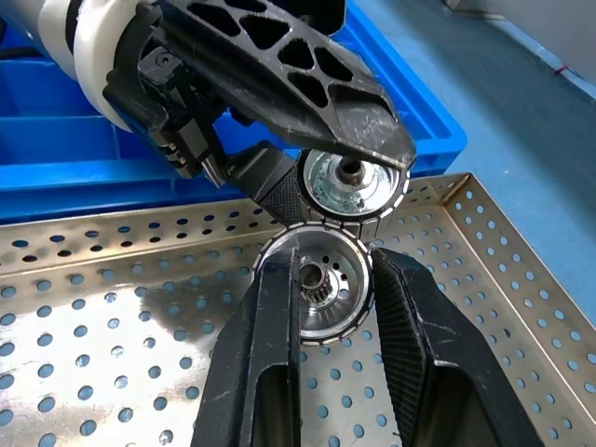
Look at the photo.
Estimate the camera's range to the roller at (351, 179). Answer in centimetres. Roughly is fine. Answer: 10 centimetres
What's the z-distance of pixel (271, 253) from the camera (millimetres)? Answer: 100 millimetres
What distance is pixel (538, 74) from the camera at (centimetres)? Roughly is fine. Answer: 53 centimetres
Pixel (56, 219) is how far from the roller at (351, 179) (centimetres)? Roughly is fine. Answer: 14 centimetres
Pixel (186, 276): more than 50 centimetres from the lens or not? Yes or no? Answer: no
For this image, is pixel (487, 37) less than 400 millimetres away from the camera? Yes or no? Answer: no
